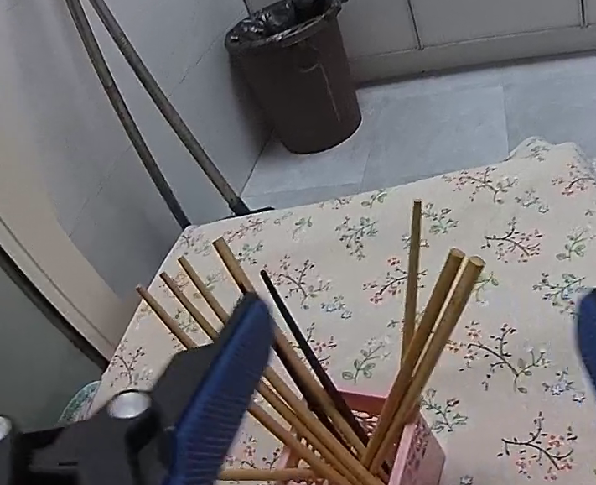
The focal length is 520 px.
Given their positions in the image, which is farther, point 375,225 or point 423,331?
point 375,225

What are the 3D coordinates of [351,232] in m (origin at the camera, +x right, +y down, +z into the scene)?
(0.056, -0.011, 0.543)

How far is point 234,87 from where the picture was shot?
1160 mm

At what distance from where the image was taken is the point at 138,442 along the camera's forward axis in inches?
3.19

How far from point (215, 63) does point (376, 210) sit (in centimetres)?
70.4

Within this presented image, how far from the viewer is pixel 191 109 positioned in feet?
3.33

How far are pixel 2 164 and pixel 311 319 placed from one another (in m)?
0.36

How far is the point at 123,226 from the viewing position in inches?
32.52

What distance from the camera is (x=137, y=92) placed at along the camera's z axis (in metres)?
0.87

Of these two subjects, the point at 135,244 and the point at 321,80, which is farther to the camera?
the point at 321,80

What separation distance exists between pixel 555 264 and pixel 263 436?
0.986 feet

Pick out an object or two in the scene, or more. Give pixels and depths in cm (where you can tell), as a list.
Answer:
- mop [116, 86]
- dark bin [297, 73]: 103.2 cm

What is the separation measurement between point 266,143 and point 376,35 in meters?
0.38

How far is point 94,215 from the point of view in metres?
0.77

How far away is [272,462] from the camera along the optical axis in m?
0.41

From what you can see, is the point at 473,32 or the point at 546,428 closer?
the point at 546,428

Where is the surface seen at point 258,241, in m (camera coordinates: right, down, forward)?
(-0.046, -0.001, 0.598)

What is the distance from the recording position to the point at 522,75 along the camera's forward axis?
1.10 meters
